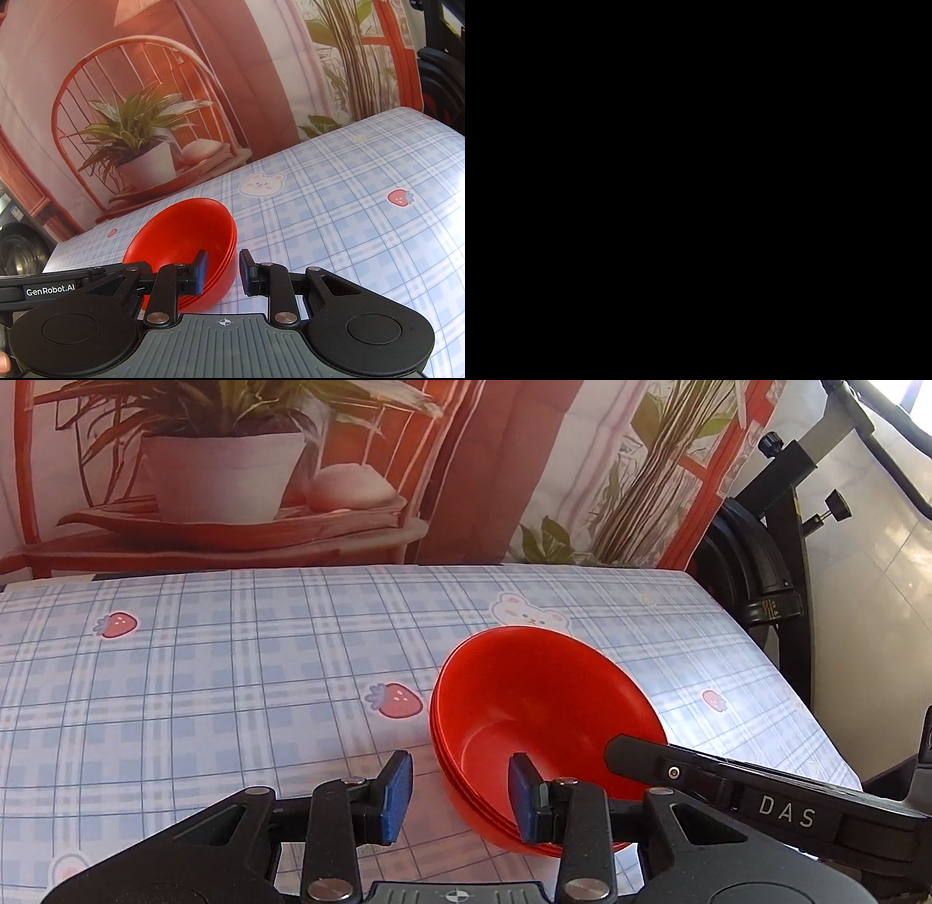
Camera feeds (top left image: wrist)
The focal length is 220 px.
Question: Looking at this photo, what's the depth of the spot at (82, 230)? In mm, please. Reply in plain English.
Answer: About 577 mm.

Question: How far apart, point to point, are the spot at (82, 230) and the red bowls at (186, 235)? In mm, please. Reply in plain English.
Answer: Just about 556 mm.

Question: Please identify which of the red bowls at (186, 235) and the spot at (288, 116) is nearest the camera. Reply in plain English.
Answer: The red bowls at (186, 235) is in front.

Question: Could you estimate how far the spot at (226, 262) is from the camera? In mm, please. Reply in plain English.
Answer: Somewhere near 138 mm.

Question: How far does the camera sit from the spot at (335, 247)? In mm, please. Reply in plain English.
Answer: I'd say 173 mm.

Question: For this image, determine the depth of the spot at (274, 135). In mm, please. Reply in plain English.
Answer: About 446 mm from the camera.

